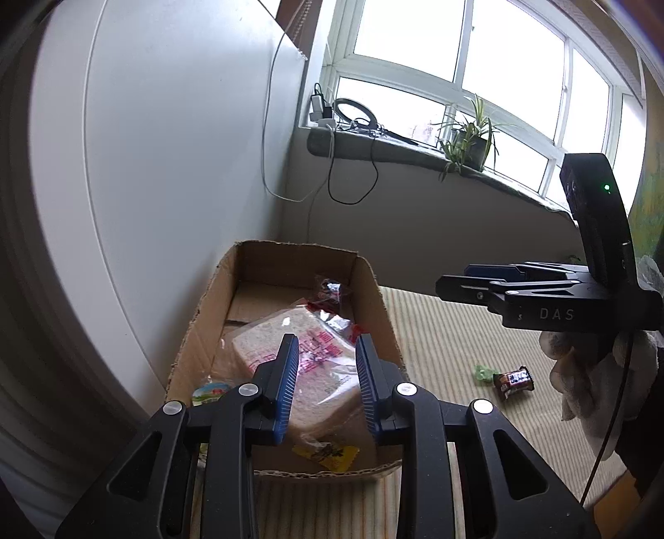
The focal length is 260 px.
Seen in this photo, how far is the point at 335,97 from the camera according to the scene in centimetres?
112.3

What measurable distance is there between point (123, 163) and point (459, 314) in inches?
17.19

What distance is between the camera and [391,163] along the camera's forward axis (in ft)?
2.073

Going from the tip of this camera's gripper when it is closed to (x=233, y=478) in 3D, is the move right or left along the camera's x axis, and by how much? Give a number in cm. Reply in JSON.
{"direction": "left", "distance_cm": 2.2}

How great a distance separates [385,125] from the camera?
1.216m

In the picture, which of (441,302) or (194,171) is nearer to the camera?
(194,171)

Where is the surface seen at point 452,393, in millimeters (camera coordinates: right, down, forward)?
(140, 132, 239)

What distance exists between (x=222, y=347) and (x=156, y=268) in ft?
0.350

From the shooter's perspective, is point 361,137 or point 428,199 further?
point 428,199

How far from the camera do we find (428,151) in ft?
2.151

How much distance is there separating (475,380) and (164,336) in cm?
34.4

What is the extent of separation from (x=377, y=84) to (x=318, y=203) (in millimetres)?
974

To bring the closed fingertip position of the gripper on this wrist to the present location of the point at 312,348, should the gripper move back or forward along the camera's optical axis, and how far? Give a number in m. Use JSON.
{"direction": "forward", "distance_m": 0.059}

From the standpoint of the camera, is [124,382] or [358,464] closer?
[124,382]

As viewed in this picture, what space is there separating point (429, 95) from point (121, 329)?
5.128 feet

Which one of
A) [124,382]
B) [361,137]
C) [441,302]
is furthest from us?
[361,137]

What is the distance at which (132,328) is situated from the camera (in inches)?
5.78

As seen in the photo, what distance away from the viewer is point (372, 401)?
0.072 metres

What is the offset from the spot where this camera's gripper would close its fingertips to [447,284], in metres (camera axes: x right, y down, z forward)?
(0.086, -0.029, 0.037)

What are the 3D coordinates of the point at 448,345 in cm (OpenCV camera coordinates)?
(16.0, 9.2, 30.1)

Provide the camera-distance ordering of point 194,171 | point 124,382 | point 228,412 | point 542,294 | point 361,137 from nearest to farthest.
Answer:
point 228,412
point 542,294
point 124,382
point 194,171
point 361,137

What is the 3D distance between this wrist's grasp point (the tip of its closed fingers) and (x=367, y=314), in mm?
154

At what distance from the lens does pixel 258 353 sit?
0.586ft

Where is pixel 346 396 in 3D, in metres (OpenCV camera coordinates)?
(0.013, 0.082, 0.158)

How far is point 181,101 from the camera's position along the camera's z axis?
0.142 metres

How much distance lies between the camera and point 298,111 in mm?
571

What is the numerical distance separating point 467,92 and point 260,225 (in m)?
1.428
